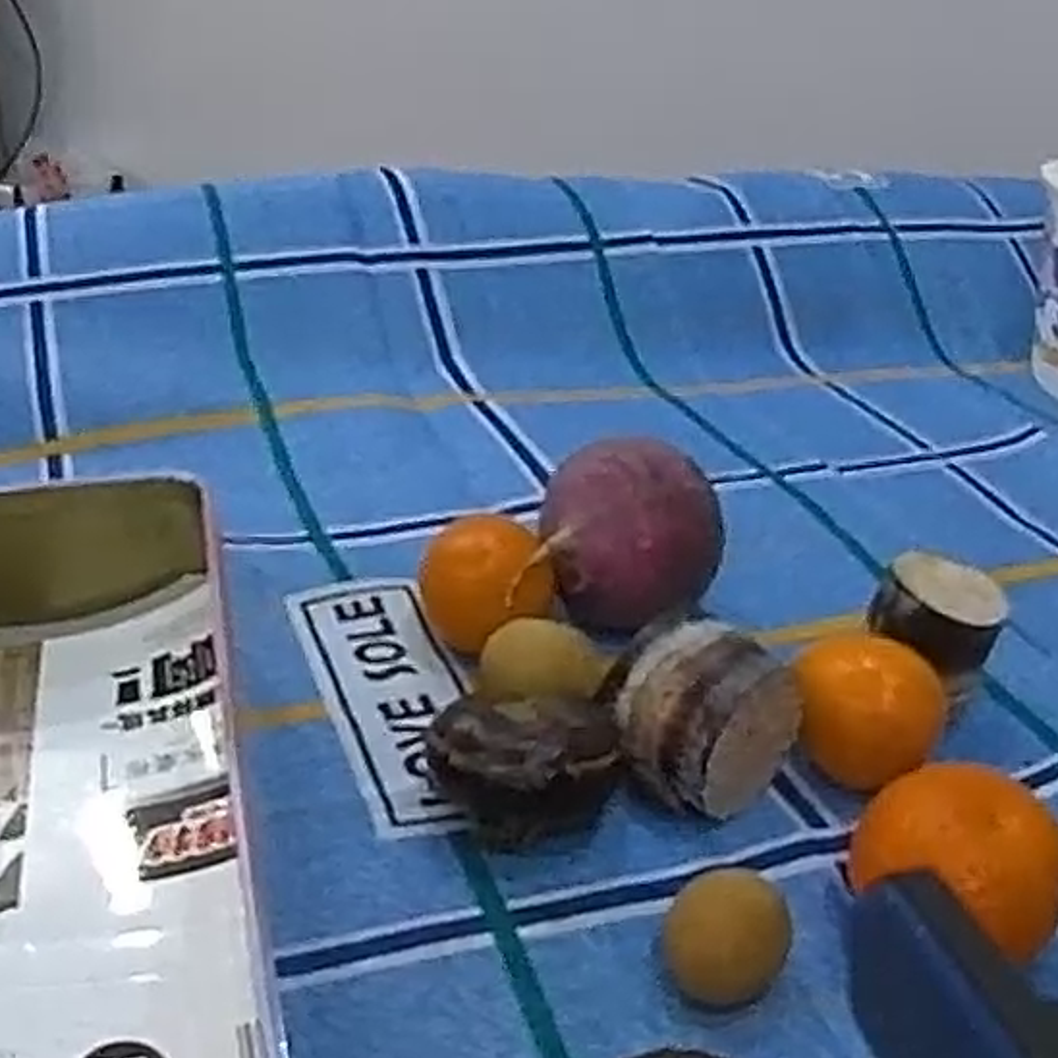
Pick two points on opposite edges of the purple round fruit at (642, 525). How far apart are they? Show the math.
True size ≈ 4.7 cm
Endpoints: (550, 558), (716, 499)
Apparent size = sqrt((716 - 550)^2 + (558 - 499)^2) = 176 px
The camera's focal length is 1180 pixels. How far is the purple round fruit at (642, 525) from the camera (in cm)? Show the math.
Depth = focal length * true size / apparent size = 1180 * 4.7 / 176 = 31.5 cm
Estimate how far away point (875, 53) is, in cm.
122.3
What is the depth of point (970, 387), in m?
0.460
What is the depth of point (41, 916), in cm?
23.2
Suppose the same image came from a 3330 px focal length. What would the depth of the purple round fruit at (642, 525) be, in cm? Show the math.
Depth = focal length * true size / apparent size = 3330 * 4.7 / 176 = 88.9 cm
